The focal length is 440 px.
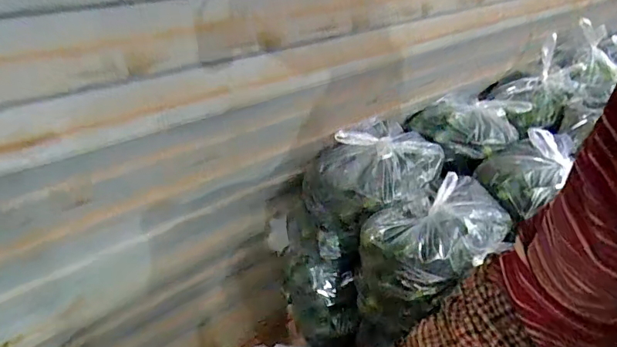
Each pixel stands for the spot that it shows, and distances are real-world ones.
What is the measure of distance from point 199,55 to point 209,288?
61.1cm

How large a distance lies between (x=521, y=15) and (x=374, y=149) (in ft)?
2.013

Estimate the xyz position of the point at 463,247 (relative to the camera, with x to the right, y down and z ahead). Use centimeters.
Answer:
(28.6, 13.6, 82.2)

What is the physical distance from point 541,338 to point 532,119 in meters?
1.047

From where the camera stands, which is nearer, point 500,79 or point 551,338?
point 551,338

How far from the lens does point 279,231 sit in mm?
1095

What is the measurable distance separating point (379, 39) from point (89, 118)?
1.793ft

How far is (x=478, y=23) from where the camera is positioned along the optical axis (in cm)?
109.0

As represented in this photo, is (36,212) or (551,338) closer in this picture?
(551,338)

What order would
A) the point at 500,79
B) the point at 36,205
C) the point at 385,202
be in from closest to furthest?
the point at 36,205 < the point at 385,202 < the point at 500,79

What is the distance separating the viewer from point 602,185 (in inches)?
9.80

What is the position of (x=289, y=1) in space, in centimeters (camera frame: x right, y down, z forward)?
(-2.9, -26.8, 69.1)

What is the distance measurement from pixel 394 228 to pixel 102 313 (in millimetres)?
581

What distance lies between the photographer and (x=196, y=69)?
0.634 m

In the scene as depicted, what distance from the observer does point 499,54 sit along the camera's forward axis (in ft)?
4.123

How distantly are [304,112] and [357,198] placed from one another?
211mm

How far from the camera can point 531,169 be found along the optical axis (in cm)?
99.7

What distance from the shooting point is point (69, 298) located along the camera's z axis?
0.769m

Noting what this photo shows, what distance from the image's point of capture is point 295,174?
991mm

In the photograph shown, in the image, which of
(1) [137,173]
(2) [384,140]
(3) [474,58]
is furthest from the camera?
(3) [474,58]

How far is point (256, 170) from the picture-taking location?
35.42 inches

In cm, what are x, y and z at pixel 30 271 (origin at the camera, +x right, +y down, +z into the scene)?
(-42.3, 14.9, 67.8)
